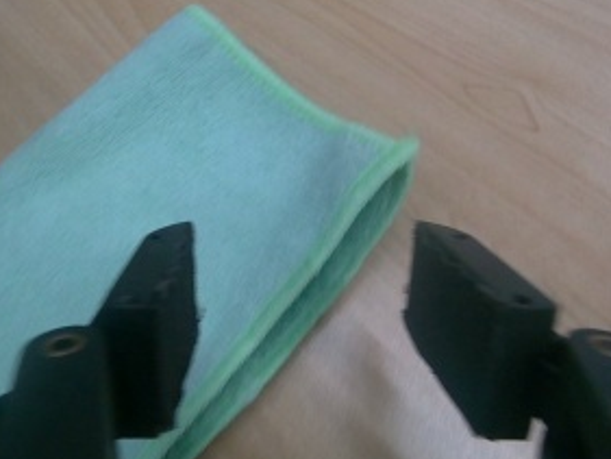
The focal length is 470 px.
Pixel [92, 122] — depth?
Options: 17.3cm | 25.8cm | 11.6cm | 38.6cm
17.3cm
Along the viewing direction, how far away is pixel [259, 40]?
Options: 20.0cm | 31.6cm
20.0cm
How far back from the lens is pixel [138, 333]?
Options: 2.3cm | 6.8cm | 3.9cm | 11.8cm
6.8cm
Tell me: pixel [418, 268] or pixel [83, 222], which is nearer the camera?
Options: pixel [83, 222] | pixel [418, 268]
pixel [418, 268]
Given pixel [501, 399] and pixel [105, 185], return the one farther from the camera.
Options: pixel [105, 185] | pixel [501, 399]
pixel [105, 185]
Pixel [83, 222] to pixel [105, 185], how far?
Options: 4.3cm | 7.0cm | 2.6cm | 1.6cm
1.6cm
